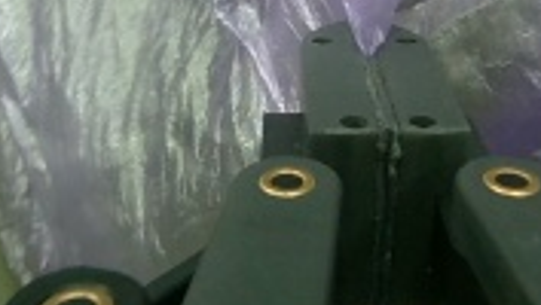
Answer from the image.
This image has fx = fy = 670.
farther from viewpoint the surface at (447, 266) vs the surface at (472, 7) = surface at (472, 7)
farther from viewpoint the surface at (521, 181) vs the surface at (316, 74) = surface at (316, 74)
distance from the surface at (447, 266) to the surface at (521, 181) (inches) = 0.6
